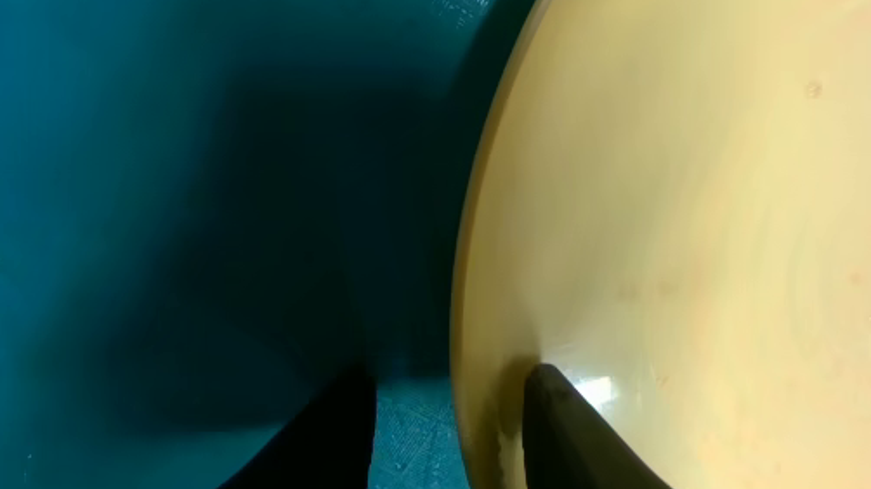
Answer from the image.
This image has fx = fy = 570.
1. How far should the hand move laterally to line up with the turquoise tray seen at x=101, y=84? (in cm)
Left by 5.0 cm.
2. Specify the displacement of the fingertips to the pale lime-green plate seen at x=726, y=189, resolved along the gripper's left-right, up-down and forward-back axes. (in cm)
Right by 4.9 cm; up by 2.9 cm; forward by 1.7 cm.
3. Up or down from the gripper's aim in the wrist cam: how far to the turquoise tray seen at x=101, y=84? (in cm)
Up by 5.0 cm.
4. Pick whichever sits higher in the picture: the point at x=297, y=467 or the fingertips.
The fingertips.
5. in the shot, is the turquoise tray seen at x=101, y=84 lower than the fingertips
No.
